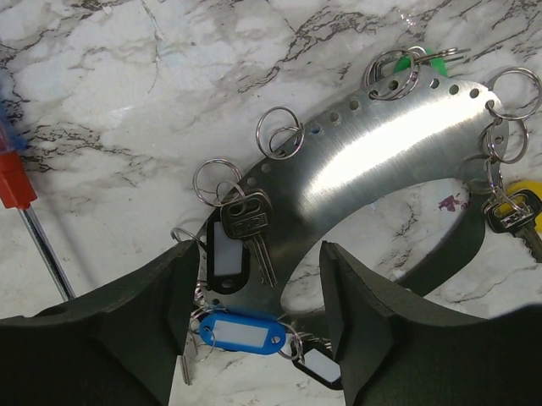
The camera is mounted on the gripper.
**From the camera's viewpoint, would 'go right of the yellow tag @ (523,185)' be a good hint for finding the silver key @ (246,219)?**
no

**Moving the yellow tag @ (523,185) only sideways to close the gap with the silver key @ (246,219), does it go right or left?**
left

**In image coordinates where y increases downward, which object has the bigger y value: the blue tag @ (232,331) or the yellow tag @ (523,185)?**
the blue tag

